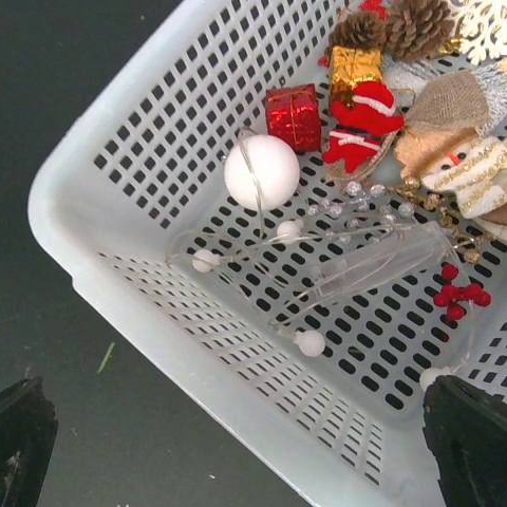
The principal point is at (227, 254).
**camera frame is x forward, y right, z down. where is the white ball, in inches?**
(9.8, 0.8, -1.9)

